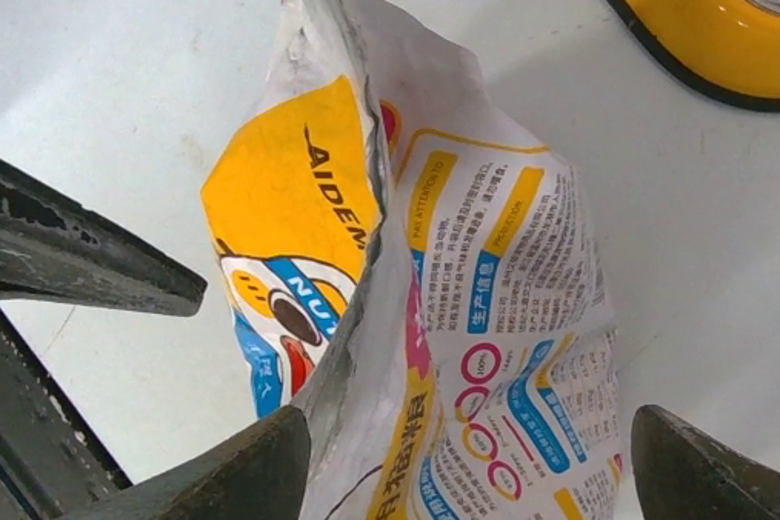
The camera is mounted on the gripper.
Distance from the end of the fingers to the yellow double-bowl feeder, please. Use a full sentence. -> The yellow double-bowl feeder lies roughly 33.3 cm from the fingertips.
Sideways distance, fingertips to the pet food bag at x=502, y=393? Use a full sentence. -> Measured sideways from the fingers, the position of the pet food bag is 1.5 cm right.
how far away is the pet food bag from the camera in this shot
Use a full sentence. -> The pet food bag has a depth from the camera of 28.7 cm.
